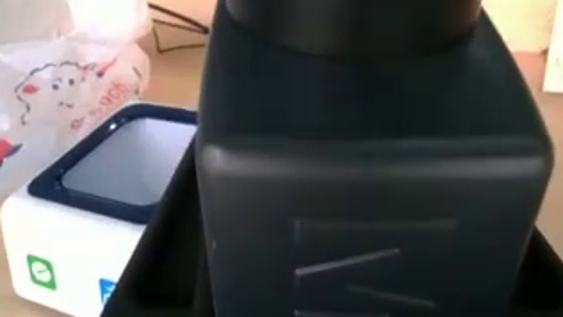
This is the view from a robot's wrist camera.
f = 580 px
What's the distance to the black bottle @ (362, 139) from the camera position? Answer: Its depth is about 57 millimetres.
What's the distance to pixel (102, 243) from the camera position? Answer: Its depth is about 252 millimetres.
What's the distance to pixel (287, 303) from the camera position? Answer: Its depth is about 68 millimetres.
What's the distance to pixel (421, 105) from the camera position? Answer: Its depth is about 61 millimetres.
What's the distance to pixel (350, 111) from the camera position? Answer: Its depth is about 60 millimetres.
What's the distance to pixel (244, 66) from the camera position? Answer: Its depth is about 66 millimetres.
